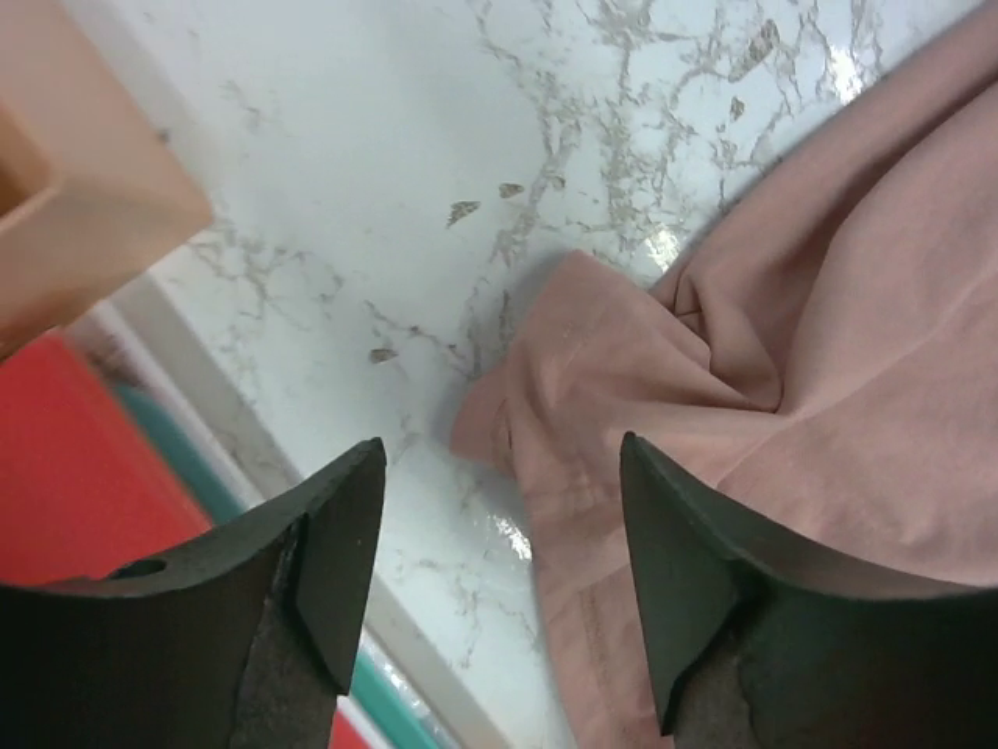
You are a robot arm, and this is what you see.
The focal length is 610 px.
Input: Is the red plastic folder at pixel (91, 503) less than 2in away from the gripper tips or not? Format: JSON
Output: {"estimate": false}
